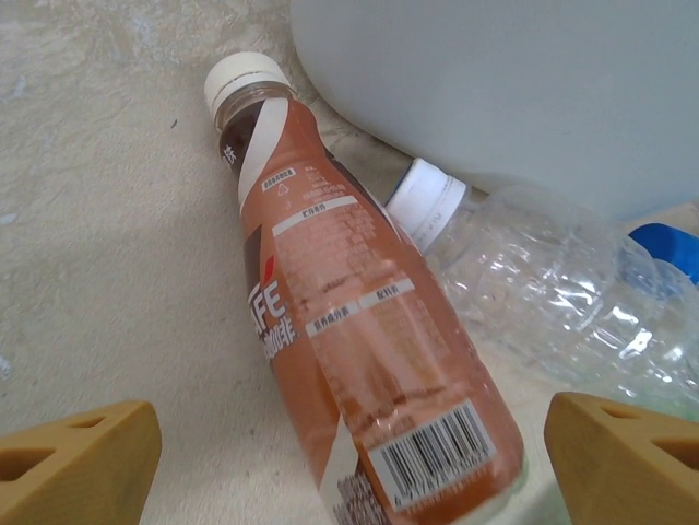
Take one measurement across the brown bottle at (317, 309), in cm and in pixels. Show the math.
Actual size ≈ 5.3 cm
Edge pixels: (261, 340), (420, 254)
Size in pixels = √((420 − 261)² + (340 − 254)²) = 181 px
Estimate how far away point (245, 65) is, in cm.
15.6
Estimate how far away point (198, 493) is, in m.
0.134
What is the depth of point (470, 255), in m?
0.151
